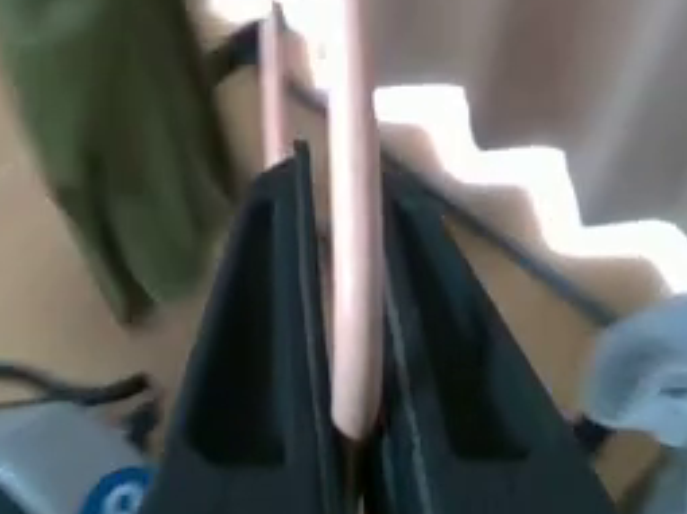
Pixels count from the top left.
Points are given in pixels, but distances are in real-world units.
line length the point at (1,106) to the point at (427,149) = 62 centimeters
line length the point at (615,82) to the point at (532,79) = 11 centimeters
line length the point at (448,122) to the point at (74,485) = 69 centimeters
